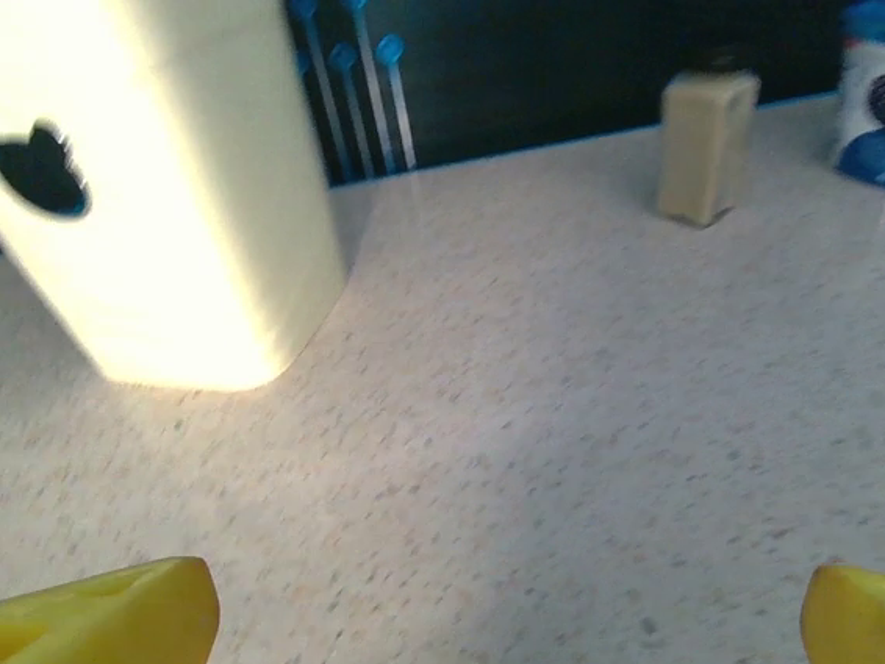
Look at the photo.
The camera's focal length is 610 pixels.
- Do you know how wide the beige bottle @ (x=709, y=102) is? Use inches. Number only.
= 2.0
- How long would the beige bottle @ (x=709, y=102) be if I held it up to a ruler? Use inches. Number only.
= 4.0
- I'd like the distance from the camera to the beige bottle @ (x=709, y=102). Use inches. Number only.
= 13.3
